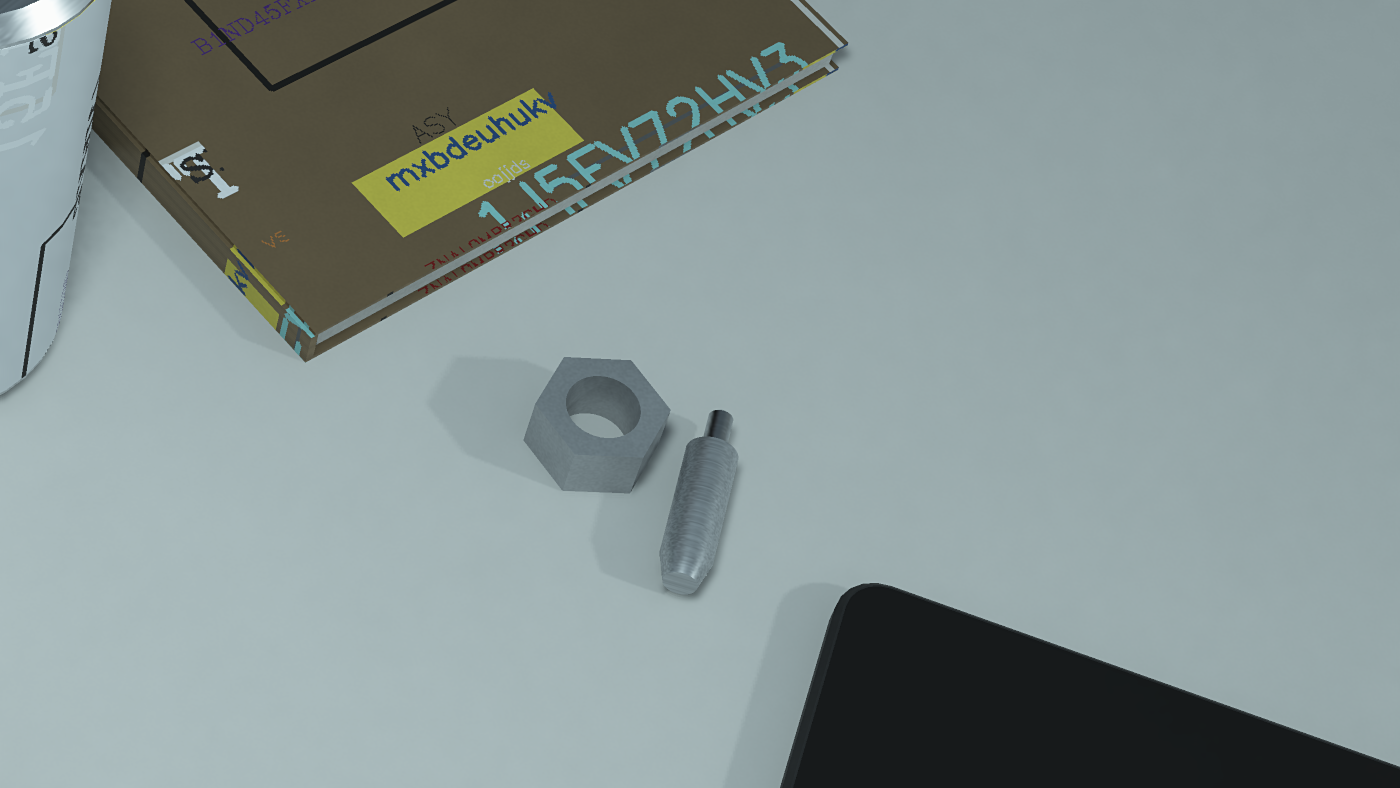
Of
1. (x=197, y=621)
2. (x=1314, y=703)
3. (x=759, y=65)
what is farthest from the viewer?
(x=759, y=65)

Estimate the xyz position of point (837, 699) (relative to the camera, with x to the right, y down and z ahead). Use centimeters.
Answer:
(2.8, 6.3, 78.4)

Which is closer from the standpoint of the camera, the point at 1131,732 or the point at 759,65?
the point at 1131,732

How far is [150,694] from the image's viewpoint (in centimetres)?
75.7

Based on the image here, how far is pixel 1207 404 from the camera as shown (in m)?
0.866

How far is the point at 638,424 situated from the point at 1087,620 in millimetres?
106

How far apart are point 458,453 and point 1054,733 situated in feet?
0.456

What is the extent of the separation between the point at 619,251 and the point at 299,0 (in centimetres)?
9.3

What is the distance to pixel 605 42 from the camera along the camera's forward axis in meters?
0.877

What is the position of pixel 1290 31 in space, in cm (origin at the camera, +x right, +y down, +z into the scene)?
(14.7, -9.0, 94.6)

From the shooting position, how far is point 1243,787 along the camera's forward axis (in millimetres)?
794

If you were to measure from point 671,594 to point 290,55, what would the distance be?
0.155m

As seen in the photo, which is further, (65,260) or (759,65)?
(759,65)

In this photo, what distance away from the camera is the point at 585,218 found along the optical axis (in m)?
0.857

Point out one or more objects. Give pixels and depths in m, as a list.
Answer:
- plug (699, 506): 0.801 m

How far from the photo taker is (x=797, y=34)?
2.929ft

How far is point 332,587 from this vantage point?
2.566 feet

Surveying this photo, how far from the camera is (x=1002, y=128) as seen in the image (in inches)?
35.57
